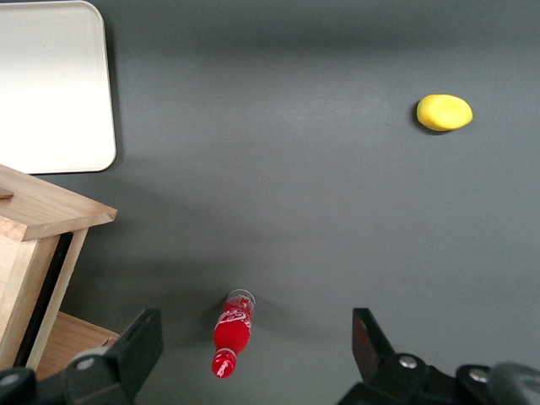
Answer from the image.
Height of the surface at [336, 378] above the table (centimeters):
0.0
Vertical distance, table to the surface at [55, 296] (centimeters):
21.6
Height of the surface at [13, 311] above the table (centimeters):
26.9
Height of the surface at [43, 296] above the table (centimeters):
23.5
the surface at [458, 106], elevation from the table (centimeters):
4.1
